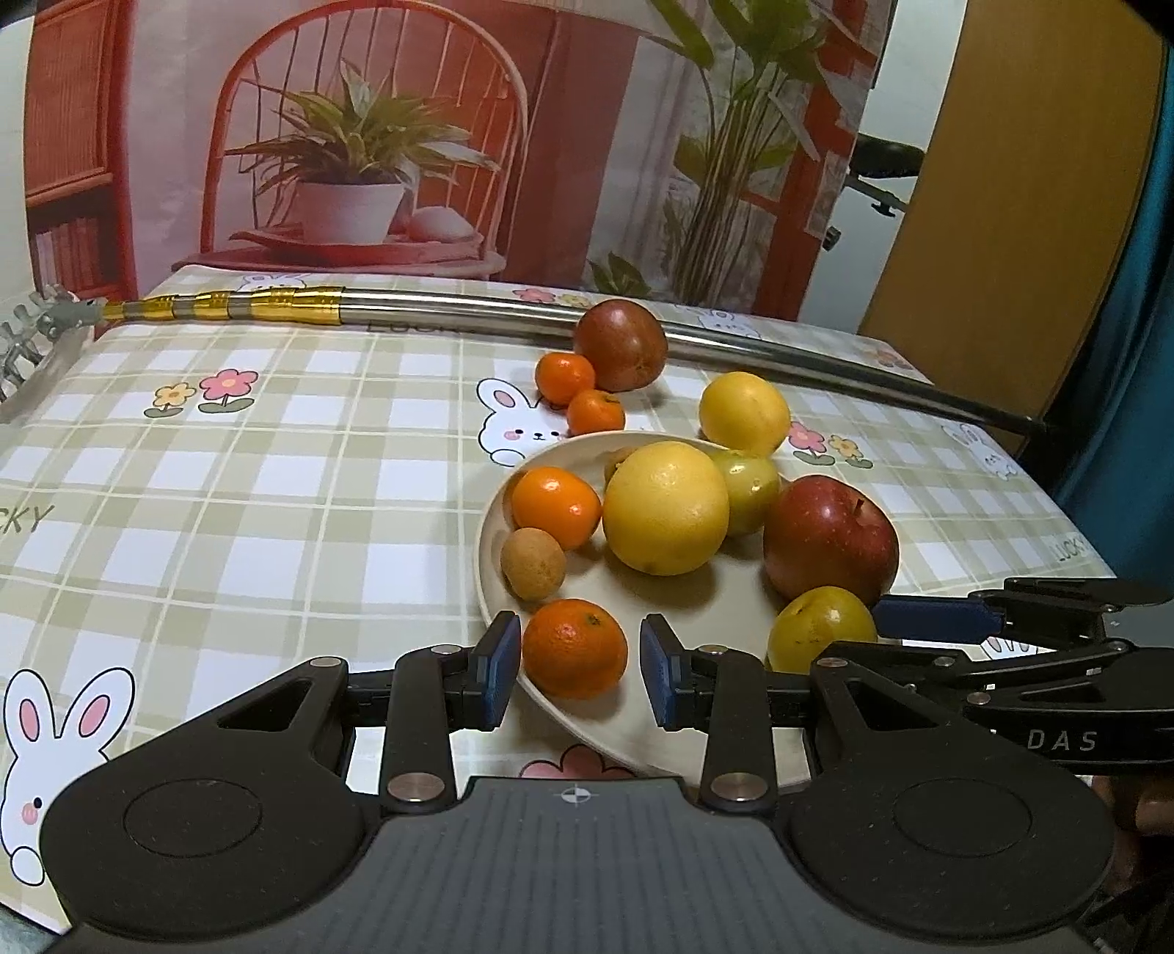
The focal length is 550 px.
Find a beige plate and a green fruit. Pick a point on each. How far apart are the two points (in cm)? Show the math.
Beige plate: at (661, 588), depth ≈ 24.0 cm
Green fruit: at (749, 481), depth ≈ 25.4 cm
Offset in the image plane ≈ 6.6 cm
Depth offset = 25.4 − 24.0 = 1.4 cm
Straight-line distance = √(offset in the image plane² + depth offset²) = √(6.6² + 1.4²) = 6.7 cm
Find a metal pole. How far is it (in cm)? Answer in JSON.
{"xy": [456, 312], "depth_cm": 39.1}
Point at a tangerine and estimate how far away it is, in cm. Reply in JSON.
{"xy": [574, 648], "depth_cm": 16.1}
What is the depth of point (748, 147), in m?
0.633
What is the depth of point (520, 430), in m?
0.320
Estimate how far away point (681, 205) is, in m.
0.681
